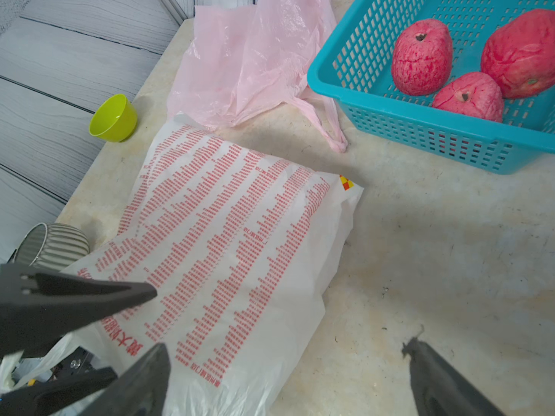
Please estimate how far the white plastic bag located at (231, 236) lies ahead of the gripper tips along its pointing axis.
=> 0.123 meters in the pointing direction.
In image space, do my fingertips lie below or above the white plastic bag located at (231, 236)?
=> The fingertips appear below the white plastic bag located at (231, 236) in the photo.
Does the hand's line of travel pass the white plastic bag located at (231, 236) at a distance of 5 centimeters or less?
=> No.
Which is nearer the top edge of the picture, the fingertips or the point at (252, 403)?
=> The fingertips are nearer the top of the picture than the point at (252, 403).
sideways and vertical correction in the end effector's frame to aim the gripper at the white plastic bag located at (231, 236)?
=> It's 0.054 meters left and 0.038 meters down in the gripper's frame.
